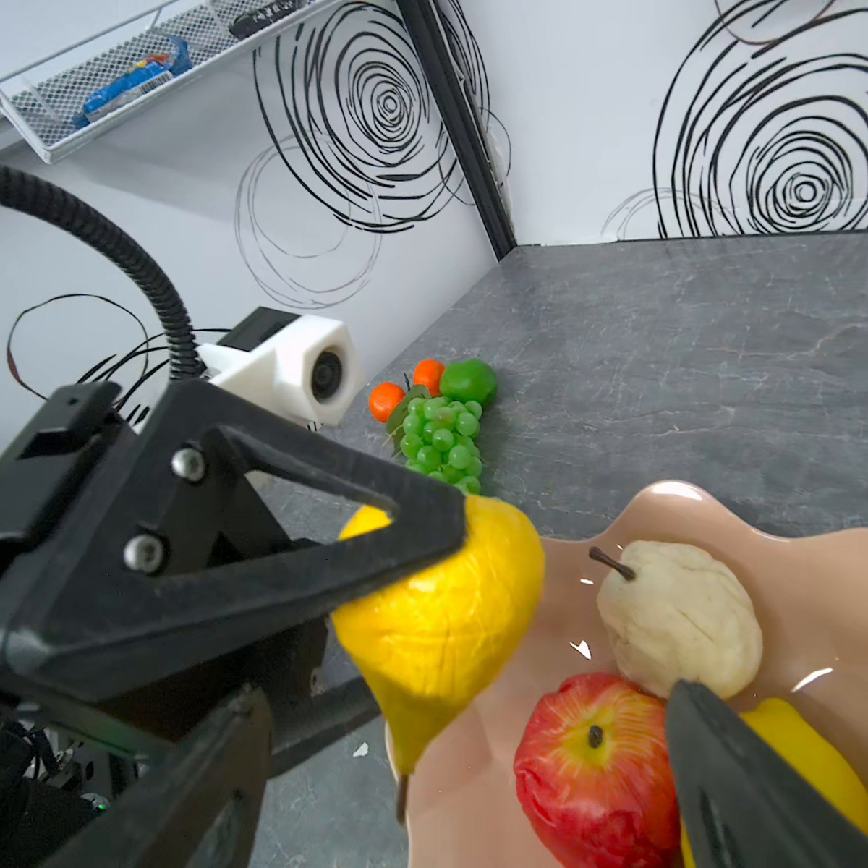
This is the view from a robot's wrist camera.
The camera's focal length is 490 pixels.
How far left or right of the fingertips is the yellow pear seen at (x=440, y=624)? -> Left by 0.004 m.
Where is the yellow pear seen at (x=440, y=624) vertically relative to where my hand is pointing, in the wrist camera image? -> Up by 0.005 m.
